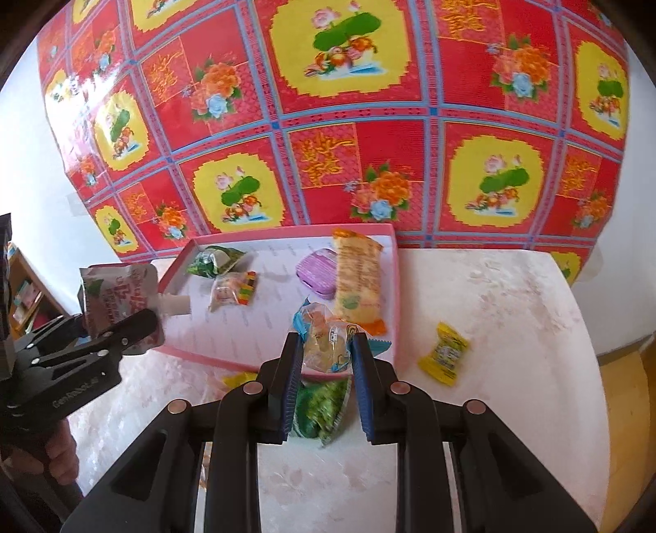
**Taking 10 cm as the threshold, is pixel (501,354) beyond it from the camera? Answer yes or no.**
Yes

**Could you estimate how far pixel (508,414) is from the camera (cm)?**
About 13.3 cm

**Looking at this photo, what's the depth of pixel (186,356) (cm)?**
About 20.8 cm

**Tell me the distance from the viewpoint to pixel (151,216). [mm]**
About 309 mm

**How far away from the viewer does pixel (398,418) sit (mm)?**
About 68 mm

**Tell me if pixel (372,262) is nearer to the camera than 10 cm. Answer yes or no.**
No

